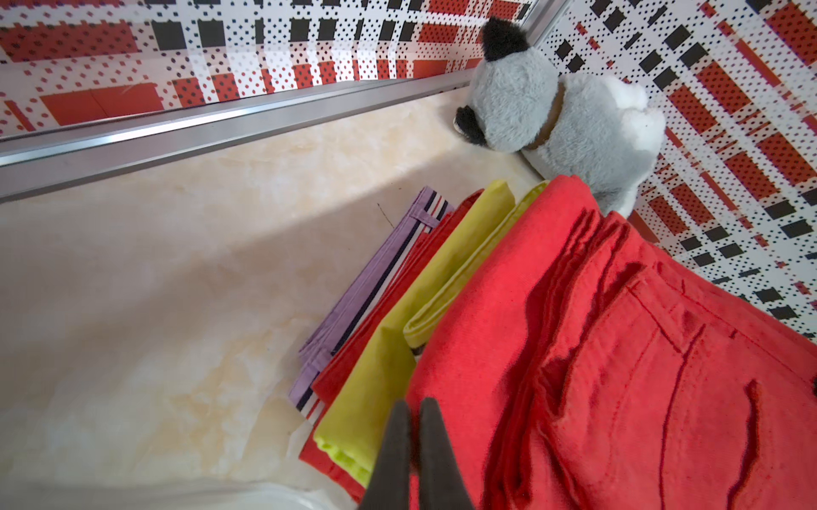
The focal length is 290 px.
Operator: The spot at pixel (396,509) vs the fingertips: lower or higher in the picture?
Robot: lower
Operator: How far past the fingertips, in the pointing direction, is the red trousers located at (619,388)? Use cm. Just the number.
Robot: 4.6
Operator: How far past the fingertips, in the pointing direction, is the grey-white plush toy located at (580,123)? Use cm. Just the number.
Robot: 29.0
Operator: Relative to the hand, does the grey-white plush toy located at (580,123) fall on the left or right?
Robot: right
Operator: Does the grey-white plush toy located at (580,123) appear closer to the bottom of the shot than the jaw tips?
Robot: no
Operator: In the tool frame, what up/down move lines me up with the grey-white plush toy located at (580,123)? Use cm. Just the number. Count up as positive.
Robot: 6.4
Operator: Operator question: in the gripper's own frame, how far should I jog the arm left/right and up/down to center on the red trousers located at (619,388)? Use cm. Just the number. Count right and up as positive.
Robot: (11.5, -4.6)
